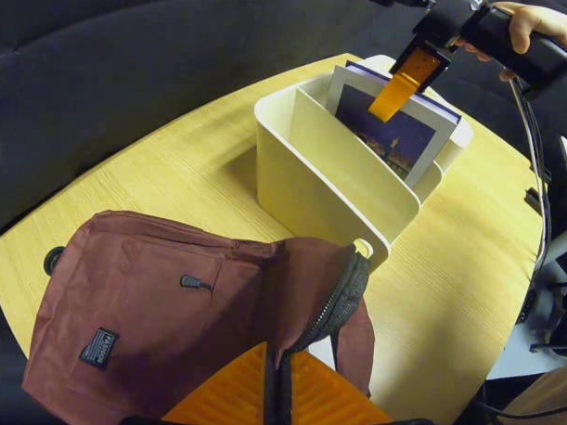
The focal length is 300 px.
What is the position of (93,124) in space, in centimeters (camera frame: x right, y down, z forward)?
(-29.5, -16.4, 38.1)

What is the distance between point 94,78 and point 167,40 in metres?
0.129

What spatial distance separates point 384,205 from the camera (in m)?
0.403

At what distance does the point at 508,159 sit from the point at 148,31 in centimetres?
93.4

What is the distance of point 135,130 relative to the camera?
0.485 metres

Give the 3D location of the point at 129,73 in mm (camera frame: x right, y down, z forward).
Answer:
(-224, -242, 357)

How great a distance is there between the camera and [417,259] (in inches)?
18.08

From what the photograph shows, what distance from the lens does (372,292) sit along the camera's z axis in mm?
418

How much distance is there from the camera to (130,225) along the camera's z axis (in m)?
0.323

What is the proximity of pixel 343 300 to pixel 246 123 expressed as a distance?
527mm

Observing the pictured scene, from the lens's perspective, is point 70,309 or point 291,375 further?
point 70,309

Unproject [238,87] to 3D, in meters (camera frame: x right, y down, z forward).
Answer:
(-0.100, -0.336, 0.639)

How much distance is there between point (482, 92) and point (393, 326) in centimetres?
126.9

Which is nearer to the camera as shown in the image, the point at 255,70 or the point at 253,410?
the point at 253,410

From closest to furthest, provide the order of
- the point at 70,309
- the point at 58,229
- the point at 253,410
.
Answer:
the point at 253,410 → the point at 70,309 → the point at 58,229

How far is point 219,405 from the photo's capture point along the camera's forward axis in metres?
0.081

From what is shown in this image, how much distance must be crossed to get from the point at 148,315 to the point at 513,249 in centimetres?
69.0

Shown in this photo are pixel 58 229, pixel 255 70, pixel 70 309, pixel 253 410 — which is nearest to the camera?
pixel 253 410

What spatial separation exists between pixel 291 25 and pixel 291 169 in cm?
44.9

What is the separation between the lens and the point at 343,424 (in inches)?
2.81

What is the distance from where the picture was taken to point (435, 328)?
0.394 meters

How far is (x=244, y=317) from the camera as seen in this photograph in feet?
0.967

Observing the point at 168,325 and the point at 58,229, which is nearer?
the point at 168,325
